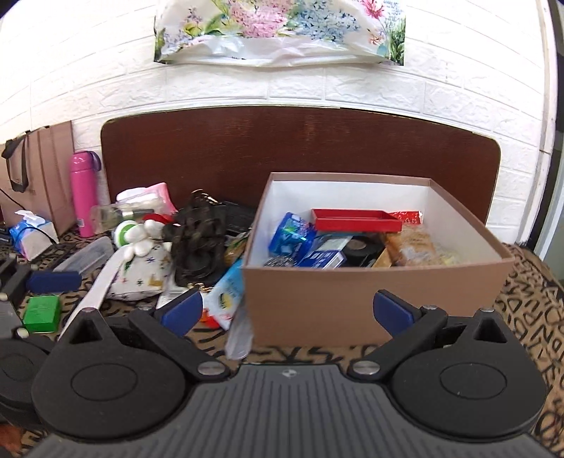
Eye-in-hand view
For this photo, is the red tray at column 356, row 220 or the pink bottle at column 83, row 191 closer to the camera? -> It's the red tray.
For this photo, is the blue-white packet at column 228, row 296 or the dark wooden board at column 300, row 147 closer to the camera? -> It's the blue-white packet.
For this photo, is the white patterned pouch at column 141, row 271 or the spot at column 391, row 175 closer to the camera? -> It's the white patterned pouch at column 141, row 271.
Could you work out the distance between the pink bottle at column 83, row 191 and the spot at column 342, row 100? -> approx 57.6 centimetres
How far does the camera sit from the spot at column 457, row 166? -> Around 42.6 centimetres.
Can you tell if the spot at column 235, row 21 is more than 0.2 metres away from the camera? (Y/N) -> Y
